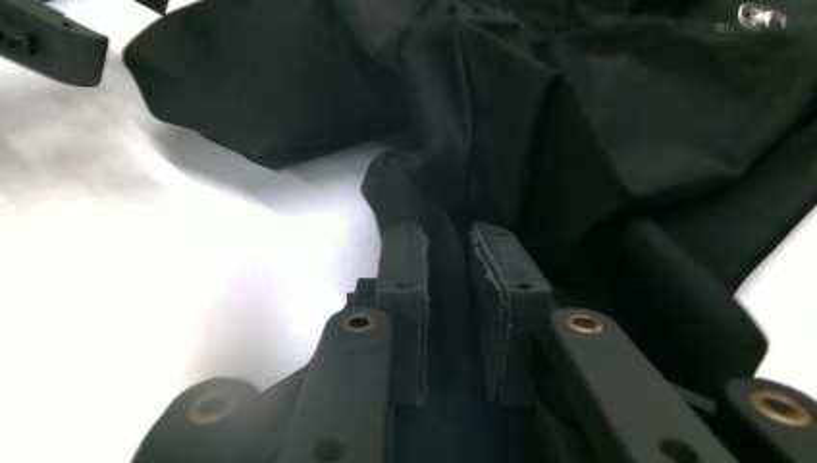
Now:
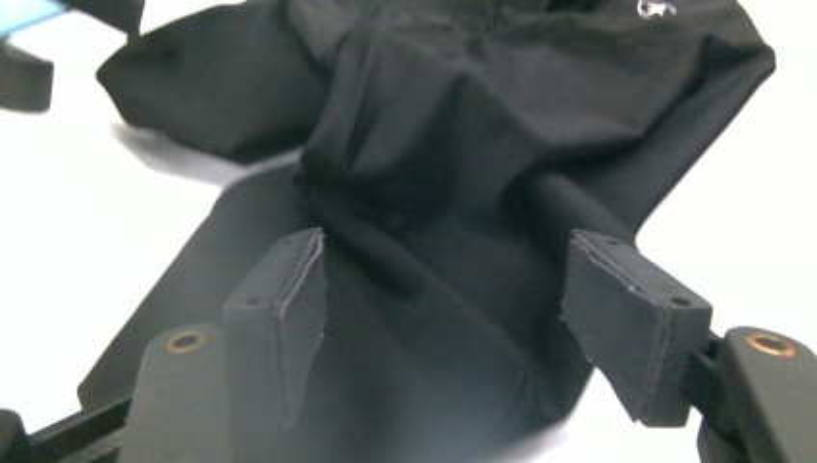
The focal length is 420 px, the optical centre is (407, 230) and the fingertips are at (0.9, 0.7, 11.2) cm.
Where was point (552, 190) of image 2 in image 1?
[636, 233]
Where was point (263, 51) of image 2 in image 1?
[305, 40]
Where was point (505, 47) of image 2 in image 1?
[580, 54]
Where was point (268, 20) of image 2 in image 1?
[312, 4]
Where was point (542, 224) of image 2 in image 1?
[621, 274]
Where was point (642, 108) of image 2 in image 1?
[743, 142]
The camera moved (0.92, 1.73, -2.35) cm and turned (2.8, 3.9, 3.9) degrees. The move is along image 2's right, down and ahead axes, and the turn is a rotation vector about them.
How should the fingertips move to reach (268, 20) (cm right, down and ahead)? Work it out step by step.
In image 1: (312, 4)
Lens distortion: small
Without the rotation = (312, 4) rotated by (-2.8, -3.9, -3.9) degrees = (270, 34)
Shift in y = 34 − 20 = 14 px
Pixels from centre = 34 − 230 = -196 px
Depth = (focal length × move down − pixels from centre × move ahead) / shift = (420 × 1.73 − (-196) × (-2.35)) / 14 = (726.6 − 460.6) / 14 = 266 / 14 = 19.0 cm
Right of the camera = (x − centre x) × depth / focal length = (268 − 407) × 19.0 / 420 = -6.3 cm
Down from the camera = (y − centre y) × depth / focal length = (20 − 230) × 19.0 / 420 = -9.5 cm
From the fingertips = (right, down, depth) − fingertips = (-6.3, -9.5, 19.0) − (0.9, 0.7, 11.2) = (-7.2, -10.2, 7.8) cm
Would closing now pinch that exact spot? no
